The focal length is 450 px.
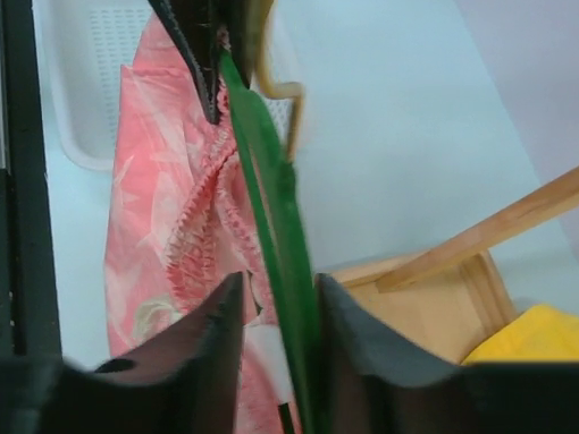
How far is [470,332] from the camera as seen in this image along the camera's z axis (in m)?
0.558

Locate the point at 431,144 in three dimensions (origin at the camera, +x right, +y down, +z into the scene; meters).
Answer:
(0.215, -0.109, 0.676)

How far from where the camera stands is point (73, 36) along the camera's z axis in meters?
0.562

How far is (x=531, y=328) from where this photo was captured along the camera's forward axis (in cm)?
52.8

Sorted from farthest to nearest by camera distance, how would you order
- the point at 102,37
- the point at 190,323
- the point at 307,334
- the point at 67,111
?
1. the point at 102,37
2. the point at 67,111
3. the point at 307,334
4. the point at 190,323

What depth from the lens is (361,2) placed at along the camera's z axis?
2.523 ft

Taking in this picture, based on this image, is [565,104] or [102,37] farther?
[565,104]

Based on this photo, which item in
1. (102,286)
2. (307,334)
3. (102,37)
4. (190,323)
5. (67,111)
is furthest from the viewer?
(102,37)

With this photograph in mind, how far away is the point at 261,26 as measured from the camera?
0.626ft

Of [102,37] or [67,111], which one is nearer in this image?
[67,111]

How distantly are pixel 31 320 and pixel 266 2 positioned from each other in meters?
0.412

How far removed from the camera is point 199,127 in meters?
0.275

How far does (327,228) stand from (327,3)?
409 mm

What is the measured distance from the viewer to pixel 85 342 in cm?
44.3

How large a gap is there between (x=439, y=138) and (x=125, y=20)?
1.594 feet

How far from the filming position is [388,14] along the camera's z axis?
0.775 m

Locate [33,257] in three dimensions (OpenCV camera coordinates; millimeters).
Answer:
(-275, 44, 469)

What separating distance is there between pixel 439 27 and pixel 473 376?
2.873 ft

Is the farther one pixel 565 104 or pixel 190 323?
pixel 565 104

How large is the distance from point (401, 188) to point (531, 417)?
0.613 m

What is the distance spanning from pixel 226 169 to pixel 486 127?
2.036 ft

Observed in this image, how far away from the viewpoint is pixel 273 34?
1.816ft

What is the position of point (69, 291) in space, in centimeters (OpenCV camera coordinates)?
(-23.1, 7.9, 45.9)
